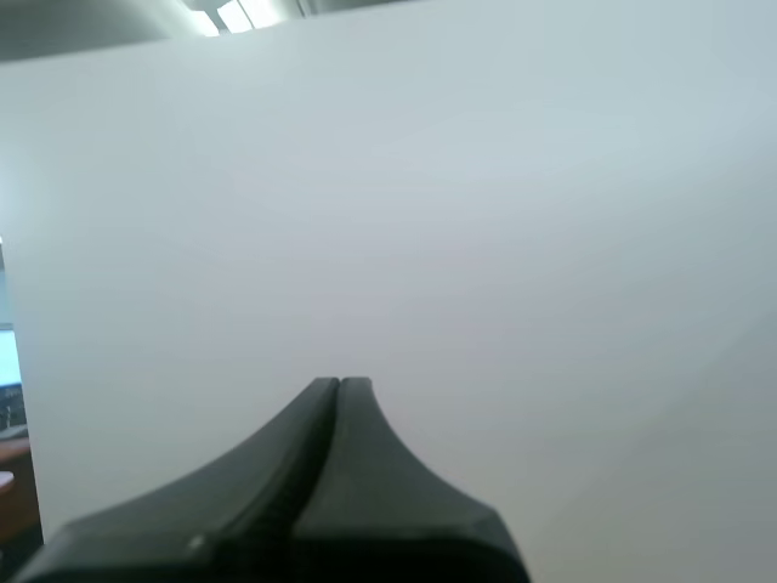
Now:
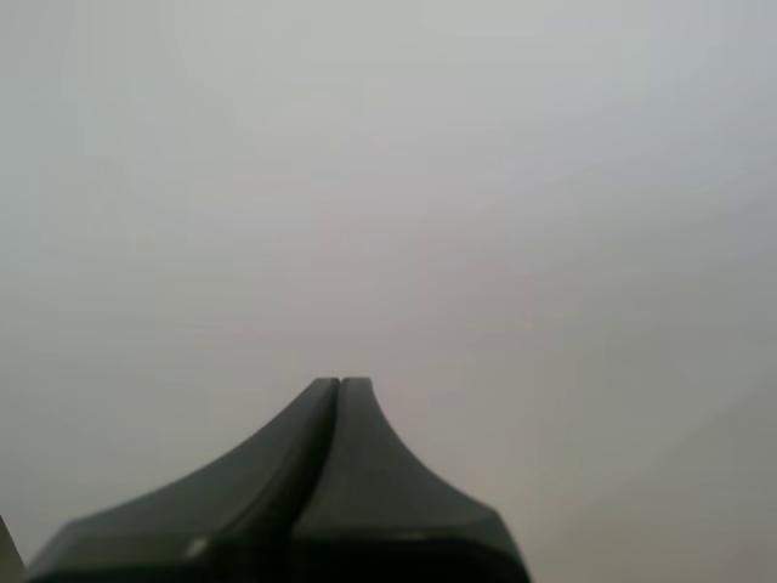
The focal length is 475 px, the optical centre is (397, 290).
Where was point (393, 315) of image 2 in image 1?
[390, 309]
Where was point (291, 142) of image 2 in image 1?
[320, 178]
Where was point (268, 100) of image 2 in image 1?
[306, 149]
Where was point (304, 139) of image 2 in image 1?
[328, 175]
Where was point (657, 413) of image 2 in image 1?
[614, 400]
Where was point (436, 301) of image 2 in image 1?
[424, 298]
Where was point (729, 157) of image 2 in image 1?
[638, 189]
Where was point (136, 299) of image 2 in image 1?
[188, 294]
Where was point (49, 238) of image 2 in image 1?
[129, 246]
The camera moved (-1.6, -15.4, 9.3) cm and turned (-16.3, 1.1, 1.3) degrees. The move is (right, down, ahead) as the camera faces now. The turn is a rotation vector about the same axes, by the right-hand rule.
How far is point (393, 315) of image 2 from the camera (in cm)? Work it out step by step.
Match in image 1: (390, 309)
Lens distortion: small
With the camera's turn undone = (390, 309) rotated by (16.3, -1.1, -1.3) degrees = (379, 172)
Shift in y = 172 - 315 = -143 px
Pixels from centre = 172 - 290 = -118 px
Depth = (focal length * move down - pixels from centre * move ahead) / shift = (475 * (-15.4) - (-118) * 9.3) / (-143) = (-7315 - (-1097.4)) / (-143) = -6217.6 / (-143) = 43.5 cm
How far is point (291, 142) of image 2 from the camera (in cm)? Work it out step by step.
Match in image 1: (320, 178)
Lens distortion: small
With the camera's turn undone = (320, 178) rotated by (16.3, -1.1, -1.3) degrees = (296, 22)
Shift in y = 22 - 142 = -120 px
Pixels from centre = 22 - 290 = -268 px
Depth = (focal length * move down - pixels from centre * move ahead) / shift = (475 * (-15.4) - (-268) * 9.3) / (-120) = (-7315 - (-2492.4)) / (-120) = -4822.6 / (-120) = 40.2 cm
